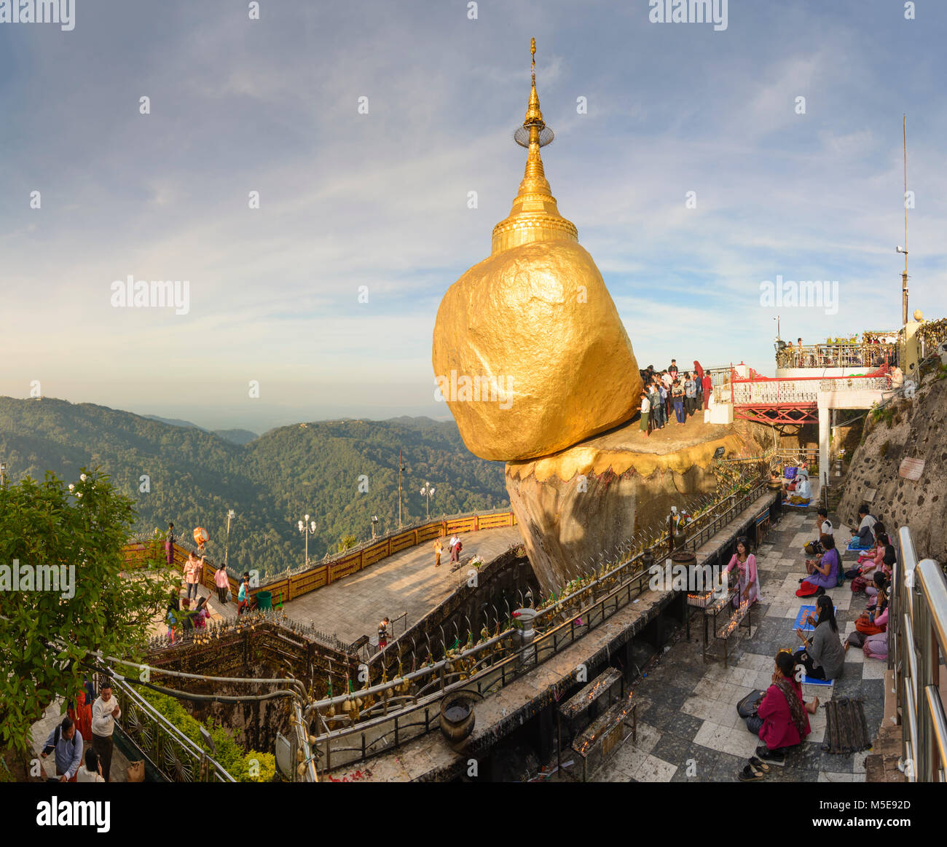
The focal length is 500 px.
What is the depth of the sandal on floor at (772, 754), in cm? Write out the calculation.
Edge pixels: (755, 752), (785, 758)
Real size ≈ 35.5 cm
Size in the image = √((785 - 755)² + (758 - 752)²) = 31 px
Distance = focal length · real size / size in the image = 500 · 35.5 / 31 = 572.6 cm
